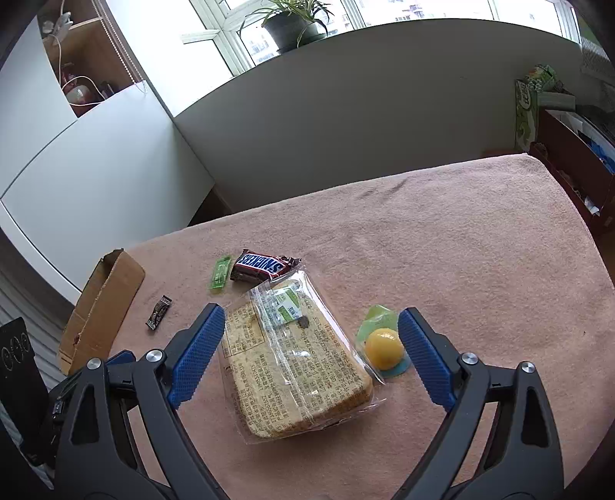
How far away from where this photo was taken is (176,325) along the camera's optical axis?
0.239 meters

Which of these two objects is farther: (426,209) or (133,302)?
(133,302)

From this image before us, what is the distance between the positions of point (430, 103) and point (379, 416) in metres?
0.705

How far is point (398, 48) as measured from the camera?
16.58 inches

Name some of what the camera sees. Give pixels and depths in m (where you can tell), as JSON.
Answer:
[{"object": "small black packet", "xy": [158, 312], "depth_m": 0.256}, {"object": "open cardboard box", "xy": [102, 307]}, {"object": "wrapped bread slice pack", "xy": [296, 362], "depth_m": 0.126}, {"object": "yellow jelly cup", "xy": [383, 348], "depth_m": 0.130}, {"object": "small green packet", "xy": [220, 274], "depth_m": 0.260}, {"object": "dark shelf", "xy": [577, 169]}]

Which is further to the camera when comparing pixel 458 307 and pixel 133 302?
pixel 133 302

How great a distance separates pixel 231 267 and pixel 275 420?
0.187 m

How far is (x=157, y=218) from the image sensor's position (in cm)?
61.4

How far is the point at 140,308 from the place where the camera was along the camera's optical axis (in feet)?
0.967

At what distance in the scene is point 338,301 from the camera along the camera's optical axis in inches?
7.27

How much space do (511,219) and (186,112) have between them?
0.887m

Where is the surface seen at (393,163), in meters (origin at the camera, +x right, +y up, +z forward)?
(0.267, 0.249, 0.686)

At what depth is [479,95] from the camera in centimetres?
44.4

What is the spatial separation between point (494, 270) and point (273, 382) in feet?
0.574

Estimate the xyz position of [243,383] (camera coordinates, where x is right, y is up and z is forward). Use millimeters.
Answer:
(-41, -88, 126)

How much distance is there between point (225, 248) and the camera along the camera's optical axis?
297 mm

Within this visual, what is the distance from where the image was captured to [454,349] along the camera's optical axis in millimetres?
72

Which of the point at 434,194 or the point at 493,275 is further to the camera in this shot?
the point at 434,194
